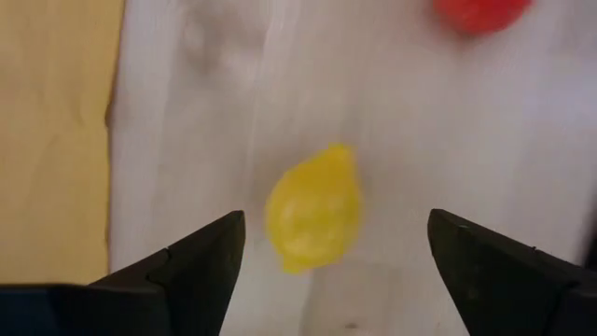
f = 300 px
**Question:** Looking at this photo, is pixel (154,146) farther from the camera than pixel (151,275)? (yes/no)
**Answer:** Yes

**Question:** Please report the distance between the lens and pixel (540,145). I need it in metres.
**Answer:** 0.135 metres

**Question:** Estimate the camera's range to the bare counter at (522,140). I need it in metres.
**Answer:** 0.135 metres

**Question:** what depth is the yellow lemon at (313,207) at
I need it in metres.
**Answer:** 0.130 metres

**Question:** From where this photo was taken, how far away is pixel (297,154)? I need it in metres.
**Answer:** 0.140 metres

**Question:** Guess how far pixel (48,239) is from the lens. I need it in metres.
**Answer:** 0.150 metres

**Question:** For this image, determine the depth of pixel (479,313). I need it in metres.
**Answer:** 0.079 metres

